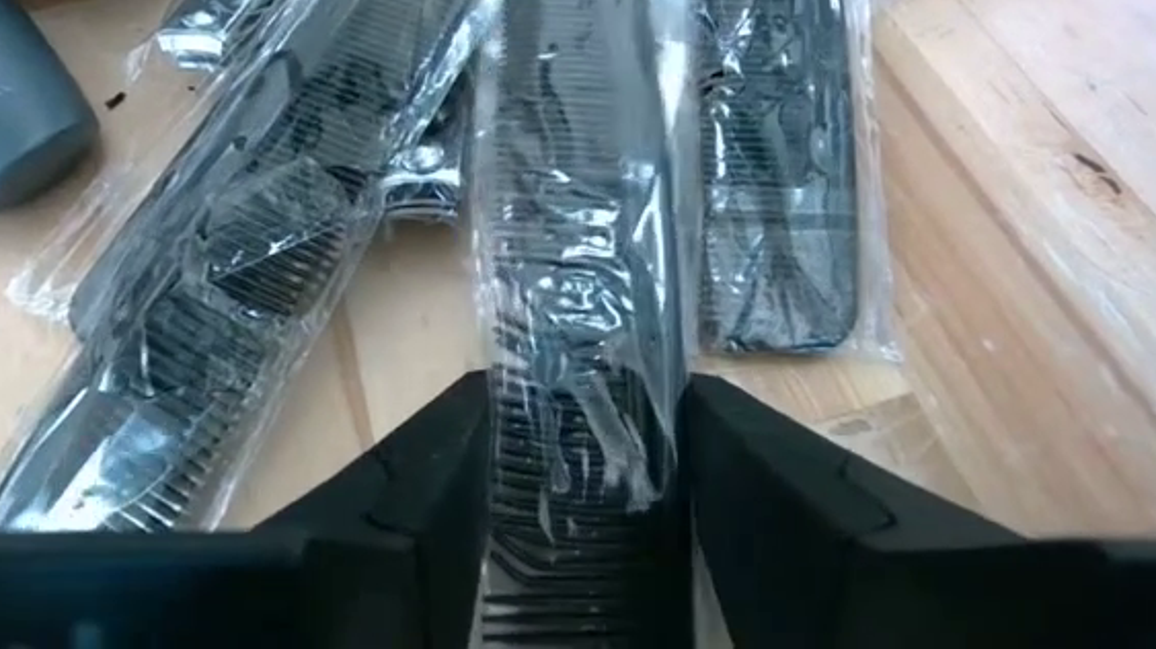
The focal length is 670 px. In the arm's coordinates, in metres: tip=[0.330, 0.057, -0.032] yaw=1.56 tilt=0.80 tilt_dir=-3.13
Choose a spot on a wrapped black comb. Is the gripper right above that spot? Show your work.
Wrapped black comb: pixel (573, 300)
Spot straight below the gripper: (587, 396)
Error right in the picture ≈ -0.002 m
Error up in the picture ≈ 0.009 m
Picture right, in the arm's axes = (cos(yaw), sin(yaw)) = (cos(1.56), sin(1.56)) = (0.011, 1.000)
Picture up, in the arm's axes = (-sin(yaw), cos(yaw)) = (-1.000, 0.011)
Move = error right × picture right + error up × picture up = -0.002 × (0.011, 1.000) + 0.009 × (-1.000, 0.011) = (-0.009, -0.002) m
New position = tip + move = (0.330, 0.057) + (-0.009, -0.002) = (0.321, 0.055) m
Length of the move = √((-0.009)² + (-0.002)²) = 0.009 m
Lined up (within 0.02 m)? 0.009 < 0.02, so yes
